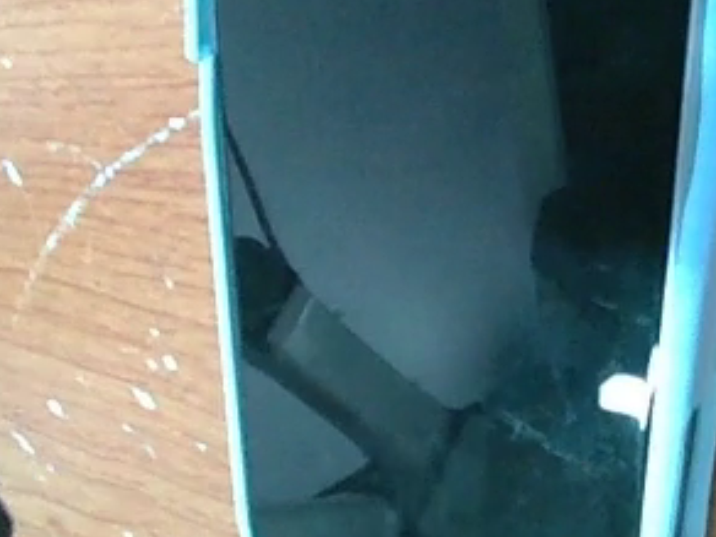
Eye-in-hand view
Along the camera's viewing axis, point (35, 23) is 7.2 inches out.
Along the camera's viewing axis, the phone case at pixel (714, 212) is 3.3 inches out.
Along the camera's viewing axis, point (28, 180) is 8.0 inches out.
Along the camera's viewing axis, point (84, 253) is 7.7 inches out.
